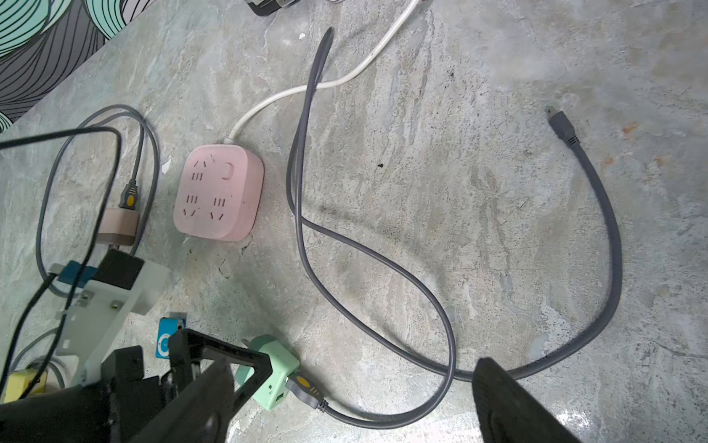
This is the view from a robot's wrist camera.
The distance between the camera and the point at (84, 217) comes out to 43.3cm.
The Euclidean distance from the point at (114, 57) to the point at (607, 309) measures 74.7cm.
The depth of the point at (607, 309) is 19.9cm.
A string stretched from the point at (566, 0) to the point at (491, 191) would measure 17.1cm.
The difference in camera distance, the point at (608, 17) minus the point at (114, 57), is -26.1cm.
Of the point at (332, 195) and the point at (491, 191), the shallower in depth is the point at (491, 191).
